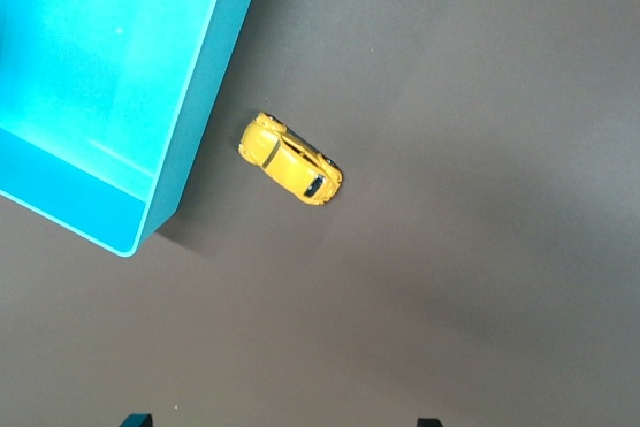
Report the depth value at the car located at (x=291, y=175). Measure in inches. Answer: About 16.4 in.
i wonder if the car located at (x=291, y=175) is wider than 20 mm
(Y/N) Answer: Y
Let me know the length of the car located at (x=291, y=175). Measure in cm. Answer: 10.4 cm end to end.
